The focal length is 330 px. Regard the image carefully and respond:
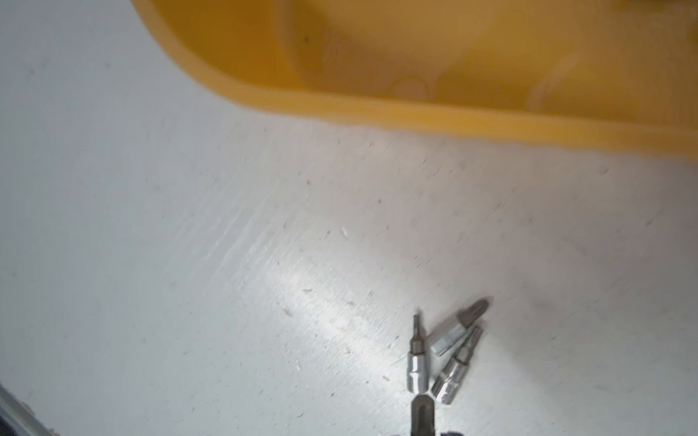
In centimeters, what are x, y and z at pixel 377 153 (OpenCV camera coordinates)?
(1.4, -2.6, 15.1)

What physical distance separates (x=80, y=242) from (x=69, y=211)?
15 millimetres

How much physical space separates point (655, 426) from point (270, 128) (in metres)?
0.218

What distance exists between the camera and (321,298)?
0.520ft

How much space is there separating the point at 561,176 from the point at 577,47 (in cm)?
4.6

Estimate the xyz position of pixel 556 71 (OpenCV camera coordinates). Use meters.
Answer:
(0.084, -0.055, 0.129)

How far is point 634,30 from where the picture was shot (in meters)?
0.123

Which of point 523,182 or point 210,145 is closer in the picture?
point 523,182

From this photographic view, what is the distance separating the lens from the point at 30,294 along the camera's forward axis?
19.6 centimetres

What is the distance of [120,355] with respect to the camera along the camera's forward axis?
0.186 m

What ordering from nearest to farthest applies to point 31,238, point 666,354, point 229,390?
point 666,354 < point 229,390 < point 31,238

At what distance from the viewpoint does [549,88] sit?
130mm

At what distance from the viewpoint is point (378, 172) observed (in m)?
0.151

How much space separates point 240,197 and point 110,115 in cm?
7.2

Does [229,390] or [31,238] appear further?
[31,238]

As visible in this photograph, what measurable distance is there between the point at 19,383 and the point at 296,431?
6.36 inches

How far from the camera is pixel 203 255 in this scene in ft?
0.560

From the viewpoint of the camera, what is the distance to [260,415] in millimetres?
169

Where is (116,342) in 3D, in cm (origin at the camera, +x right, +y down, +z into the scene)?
(-12.1, 6.3, 18.6)

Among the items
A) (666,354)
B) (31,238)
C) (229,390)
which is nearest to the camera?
(666,354)

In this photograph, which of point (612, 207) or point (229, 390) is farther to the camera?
point (229, 390)

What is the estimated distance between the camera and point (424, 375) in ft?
0.483

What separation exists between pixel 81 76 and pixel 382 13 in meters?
0.144
